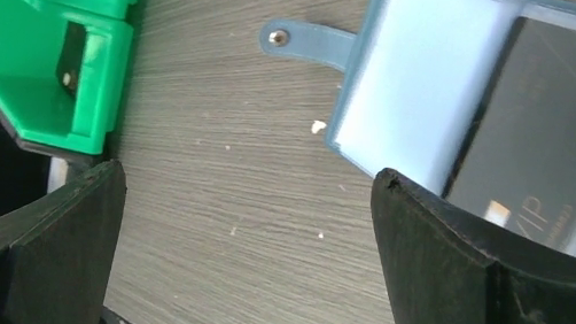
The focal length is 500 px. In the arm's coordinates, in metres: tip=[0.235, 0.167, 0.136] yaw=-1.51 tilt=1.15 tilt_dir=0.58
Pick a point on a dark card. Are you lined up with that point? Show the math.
Dark card: at (570, 83)
Spot straight below the gripper: (422, 164)
Offset right in the picture ≈ 0.061 m
Offset up in the picture ≈ 0.030 m
Picture right, in the arm's axes = (cos(yaw), sin(yaw)) = (cos(-1.51), sin(-1.51)) = (0.061, -0.998)
Picture up, in the arm's axes = (-sin(yaw), cos(yaw)) = (0.998, 0.061)
Move = offset right × picture right + offset up × picture up = 0.061 × (0.061, -0.998) + 0.030 × (0.998, 0.061) = (0.034, -0.059) m
New position = tip + move = (0.235, 0.167) + (0.034, -0.059) = (0.269, 0.108) m
Distance to move = √(0.034² + (-0.059)²) = 0.068 m
Lined up (within 0.02 m)? 0.068 ≥ 0.02, so no
